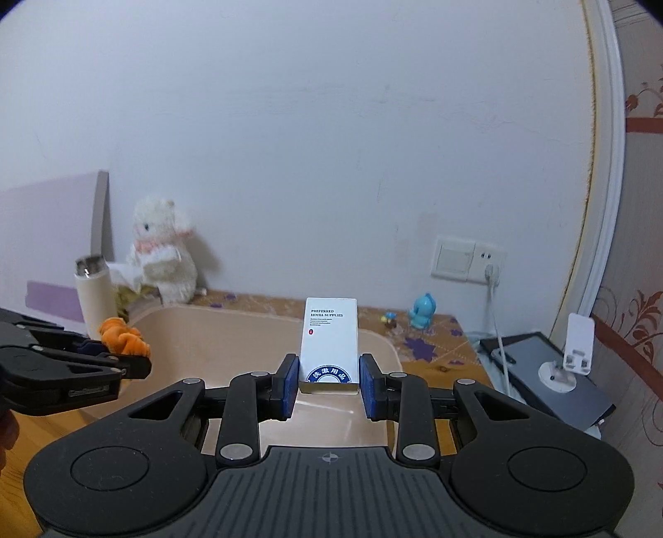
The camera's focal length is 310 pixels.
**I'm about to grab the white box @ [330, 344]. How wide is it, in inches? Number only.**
1.0

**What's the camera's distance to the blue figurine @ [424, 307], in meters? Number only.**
0.593

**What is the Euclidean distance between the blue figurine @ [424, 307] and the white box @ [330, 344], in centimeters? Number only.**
49.3

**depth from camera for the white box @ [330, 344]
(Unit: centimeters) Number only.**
13.9

